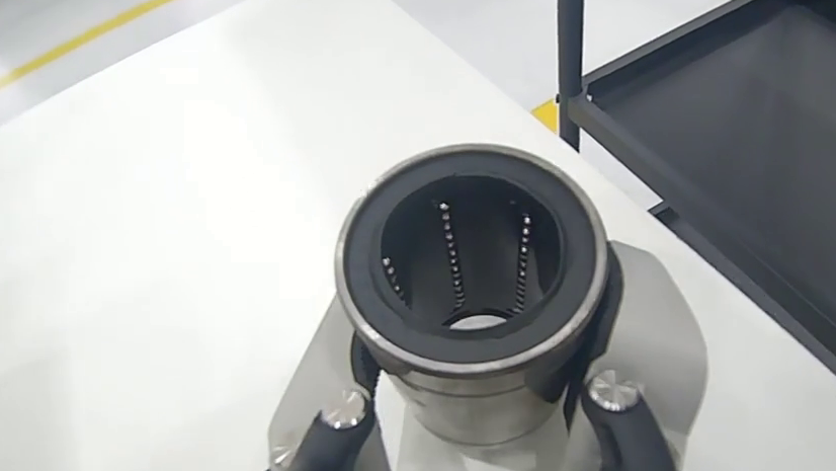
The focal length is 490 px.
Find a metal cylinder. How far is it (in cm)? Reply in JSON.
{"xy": [472, 260], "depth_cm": 12.1}
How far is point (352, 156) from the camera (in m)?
0.215
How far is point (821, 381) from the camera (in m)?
0.146
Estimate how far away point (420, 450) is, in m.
0.149
